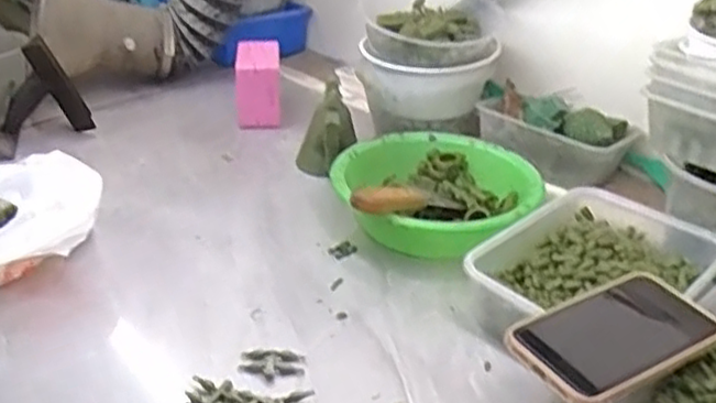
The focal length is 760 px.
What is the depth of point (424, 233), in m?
0.738
